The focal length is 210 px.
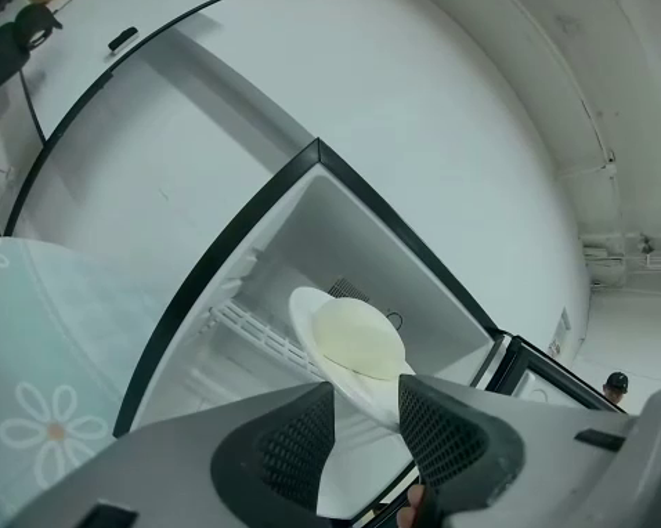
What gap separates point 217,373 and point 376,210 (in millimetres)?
421

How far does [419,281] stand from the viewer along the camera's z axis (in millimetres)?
262

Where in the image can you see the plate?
(306, 314)

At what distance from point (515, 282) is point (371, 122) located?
112.4cm

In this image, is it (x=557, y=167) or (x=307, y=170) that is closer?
(x=307, y=170)

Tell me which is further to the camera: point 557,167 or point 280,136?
point 557,167

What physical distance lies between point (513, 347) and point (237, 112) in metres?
1.136

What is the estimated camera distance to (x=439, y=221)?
0.771 meters

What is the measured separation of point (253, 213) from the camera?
0.655 feet

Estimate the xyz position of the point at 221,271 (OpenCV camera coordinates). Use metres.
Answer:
(-0.104, 0.006, 0.195)

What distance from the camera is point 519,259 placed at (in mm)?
902

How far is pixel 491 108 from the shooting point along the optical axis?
2.826ft

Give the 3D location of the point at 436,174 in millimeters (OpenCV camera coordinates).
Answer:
(429, -385, 767)

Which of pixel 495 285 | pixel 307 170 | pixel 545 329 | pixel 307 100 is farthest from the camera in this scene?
pixel 545 329

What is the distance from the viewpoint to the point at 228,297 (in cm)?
26.5

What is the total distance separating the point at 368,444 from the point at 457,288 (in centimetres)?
34.0

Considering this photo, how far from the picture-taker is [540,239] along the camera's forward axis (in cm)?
95.9

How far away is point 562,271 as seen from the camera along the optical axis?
1.060 m
